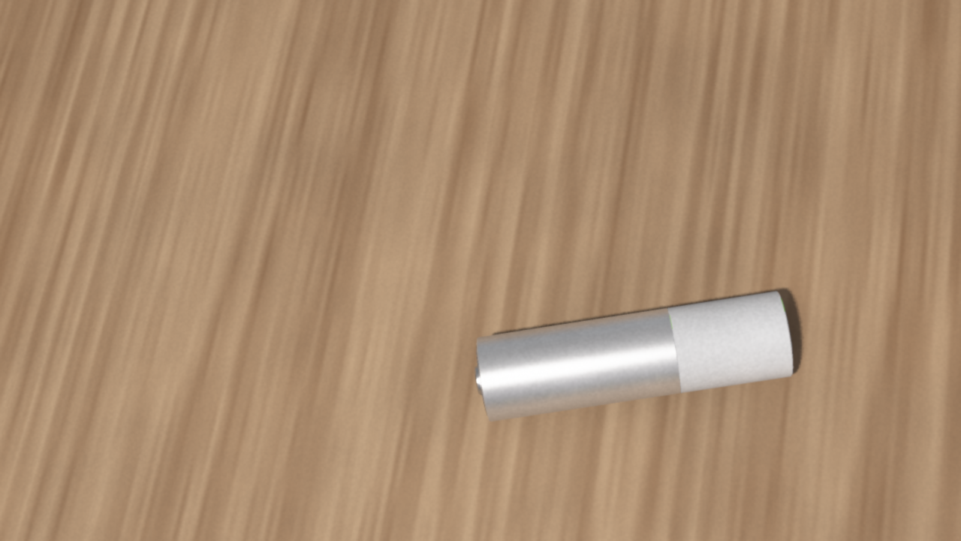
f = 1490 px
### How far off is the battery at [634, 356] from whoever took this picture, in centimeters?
Approximately 30.8 centimetres.

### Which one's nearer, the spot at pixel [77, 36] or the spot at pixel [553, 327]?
I'd say the spot at pixel [553, 327].

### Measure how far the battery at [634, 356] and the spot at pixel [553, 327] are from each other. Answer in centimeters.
About 1.9 centimetres apart.

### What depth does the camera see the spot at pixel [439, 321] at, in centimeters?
The spot at pixel [439, 321] sits about 33.5 centimetres away.

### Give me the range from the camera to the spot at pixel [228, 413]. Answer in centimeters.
33.4 centimetres from the camera.

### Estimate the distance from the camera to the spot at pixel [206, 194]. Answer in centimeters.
Close to 35.4 centimetres.

